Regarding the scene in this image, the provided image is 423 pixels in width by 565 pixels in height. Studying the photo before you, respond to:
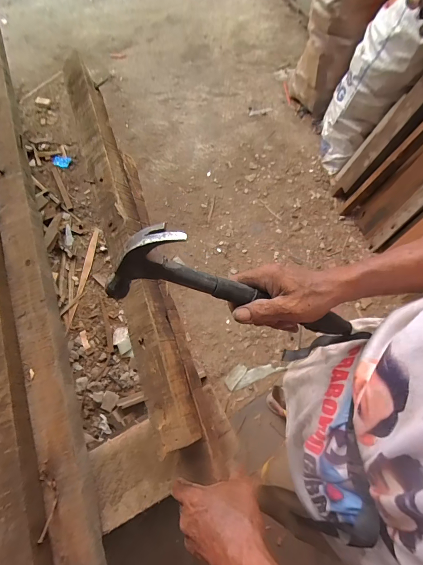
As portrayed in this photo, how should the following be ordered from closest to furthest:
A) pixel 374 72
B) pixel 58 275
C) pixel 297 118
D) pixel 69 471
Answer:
pixel 69 471, pixel 374 72, pixel 58 275, pixel 297 118

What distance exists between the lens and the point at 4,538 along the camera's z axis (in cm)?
35.1

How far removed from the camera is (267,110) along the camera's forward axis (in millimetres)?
1766

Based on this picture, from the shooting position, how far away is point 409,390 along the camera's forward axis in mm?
264

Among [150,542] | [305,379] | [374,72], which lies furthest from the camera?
[374,72]

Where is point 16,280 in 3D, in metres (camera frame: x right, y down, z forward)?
(-0.325, -0.004, 0.512)

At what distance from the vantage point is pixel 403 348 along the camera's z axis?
11.01 inches

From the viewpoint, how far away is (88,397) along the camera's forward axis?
48.96 inches

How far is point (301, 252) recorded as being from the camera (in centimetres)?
148.4

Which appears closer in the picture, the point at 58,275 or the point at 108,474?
the point at 108,474

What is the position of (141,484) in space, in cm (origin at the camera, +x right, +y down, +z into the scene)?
(-9.8, 28.5, 43.3)

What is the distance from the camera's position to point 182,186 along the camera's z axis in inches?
64.49

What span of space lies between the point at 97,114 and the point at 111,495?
0.608m

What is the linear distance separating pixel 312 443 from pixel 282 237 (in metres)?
1.212

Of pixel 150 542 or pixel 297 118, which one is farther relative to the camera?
pixel 297 118

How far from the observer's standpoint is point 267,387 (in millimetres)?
1257

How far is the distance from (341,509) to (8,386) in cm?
44.2

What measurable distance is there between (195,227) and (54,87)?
1.239m

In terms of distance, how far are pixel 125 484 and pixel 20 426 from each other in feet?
0.543

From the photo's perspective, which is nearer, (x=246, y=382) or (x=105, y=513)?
(x=105, y=513)

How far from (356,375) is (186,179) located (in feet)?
4.906

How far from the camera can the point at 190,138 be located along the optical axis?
68.72 inches

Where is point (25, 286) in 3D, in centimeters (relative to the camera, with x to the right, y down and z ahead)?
(-30.8, 0.7, 50.7)
